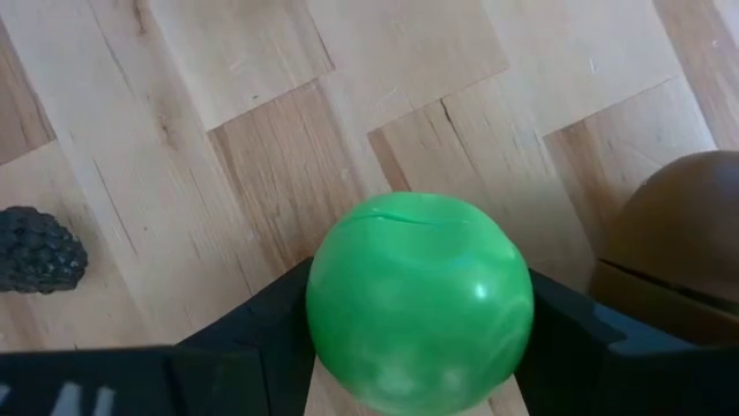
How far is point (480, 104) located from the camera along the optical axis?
10.9cm

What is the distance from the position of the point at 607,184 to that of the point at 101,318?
15.9 centimetres

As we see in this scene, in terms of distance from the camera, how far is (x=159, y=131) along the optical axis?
0.113m

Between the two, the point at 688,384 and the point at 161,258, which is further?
the point at 161,258

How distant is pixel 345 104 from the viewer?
11.1 centimetres

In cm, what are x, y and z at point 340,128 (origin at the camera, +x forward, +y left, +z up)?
(11.1, 1.1, 2.4)

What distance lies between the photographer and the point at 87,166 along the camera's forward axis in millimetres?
115

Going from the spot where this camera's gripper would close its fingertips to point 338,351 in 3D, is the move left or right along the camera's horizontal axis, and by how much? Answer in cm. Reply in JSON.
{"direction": "left", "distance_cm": 1.8}

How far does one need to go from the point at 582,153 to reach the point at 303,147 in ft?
0.268

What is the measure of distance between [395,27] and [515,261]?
2.98 inches

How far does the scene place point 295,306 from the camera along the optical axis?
76 mm

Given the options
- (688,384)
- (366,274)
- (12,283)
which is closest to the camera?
(688,384)

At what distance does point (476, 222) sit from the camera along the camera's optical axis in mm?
79

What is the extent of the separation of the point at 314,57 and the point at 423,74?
0.107 feet

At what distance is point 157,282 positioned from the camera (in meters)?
0.115

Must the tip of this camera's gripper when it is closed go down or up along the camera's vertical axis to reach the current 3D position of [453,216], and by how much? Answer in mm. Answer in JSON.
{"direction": "up", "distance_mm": 17}

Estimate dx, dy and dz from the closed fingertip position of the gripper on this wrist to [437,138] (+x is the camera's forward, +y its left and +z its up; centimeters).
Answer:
(0.1, -0.7, 3.9)

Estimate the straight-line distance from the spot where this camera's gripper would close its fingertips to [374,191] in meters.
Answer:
0.026

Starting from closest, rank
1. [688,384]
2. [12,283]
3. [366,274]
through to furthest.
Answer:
[688,384]
[366,274]
[12,283]

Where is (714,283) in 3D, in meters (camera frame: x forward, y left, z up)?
(0.067, -0.061, -0.013)

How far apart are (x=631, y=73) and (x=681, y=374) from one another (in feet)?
0.303

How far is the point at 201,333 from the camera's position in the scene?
0.209ft

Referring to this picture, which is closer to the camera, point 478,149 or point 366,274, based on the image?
point 366,274

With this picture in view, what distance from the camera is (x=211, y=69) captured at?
4.41 inches

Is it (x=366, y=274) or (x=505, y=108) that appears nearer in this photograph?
(x=366, y=274)

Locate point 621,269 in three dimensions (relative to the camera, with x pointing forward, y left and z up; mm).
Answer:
(80, -53, -13)
